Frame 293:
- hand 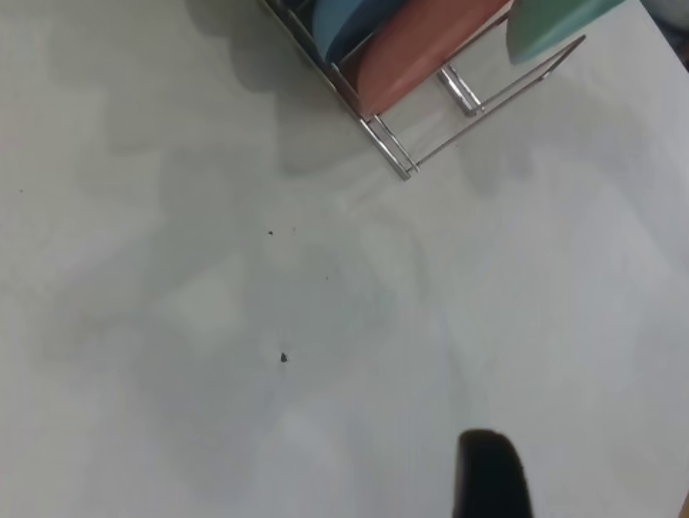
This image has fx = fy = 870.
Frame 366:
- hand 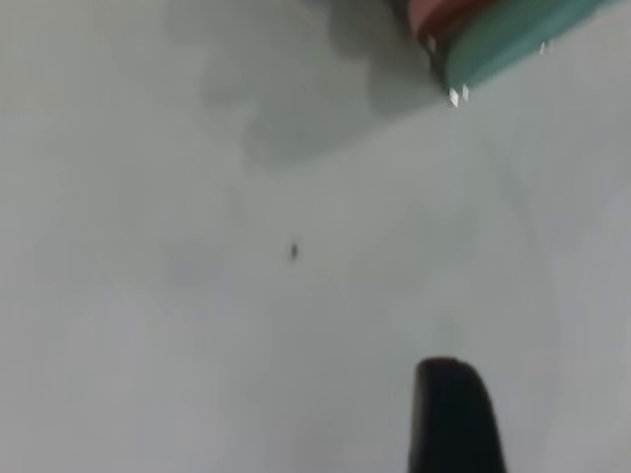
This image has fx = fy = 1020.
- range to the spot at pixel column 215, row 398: 48 centimetres.
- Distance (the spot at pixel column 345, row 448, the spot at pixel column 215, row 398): 7 centimetres.
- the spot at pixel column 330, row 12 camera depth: 57 centimetres.
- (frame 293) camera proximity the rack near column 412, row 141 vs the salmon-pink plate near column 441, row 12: The salmon-pink plate.
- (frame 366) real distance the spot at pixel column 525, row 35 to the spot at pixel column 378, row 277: 15 centimetres.
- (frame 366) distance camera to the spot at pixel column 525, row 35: 50 centimetres.
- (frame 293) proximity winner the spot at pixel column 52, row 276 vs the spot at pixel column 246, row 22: The spot at pixel column 52, row 276.
